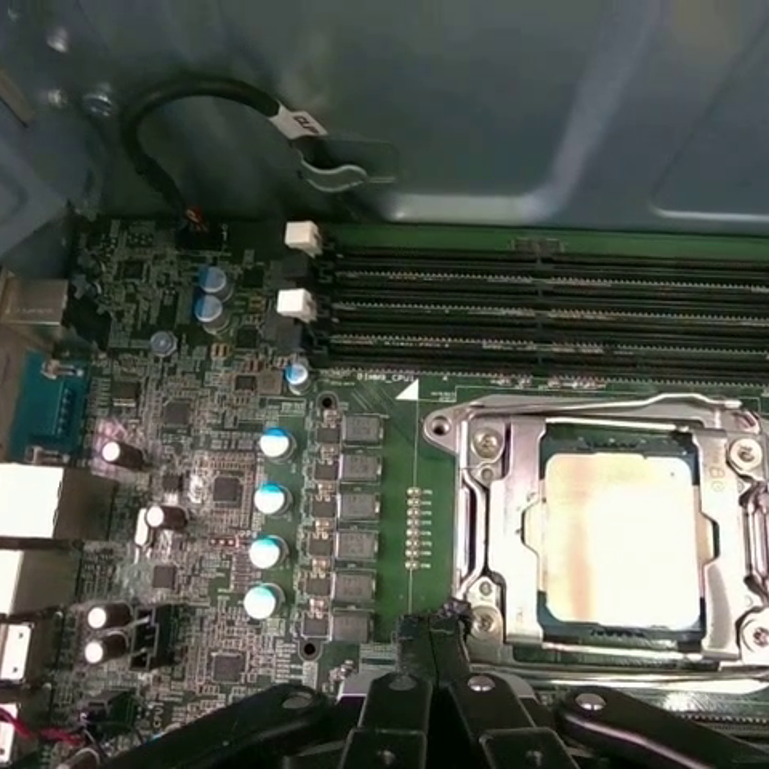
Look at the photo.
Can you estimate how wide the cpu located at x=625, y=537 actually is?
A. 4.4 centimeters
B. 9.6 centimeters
A. 4.4 centimeters
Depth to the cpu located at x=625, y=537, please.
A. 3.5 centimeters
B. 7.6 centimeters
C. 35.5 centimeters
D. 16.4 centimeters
D. 16.4 centimeters
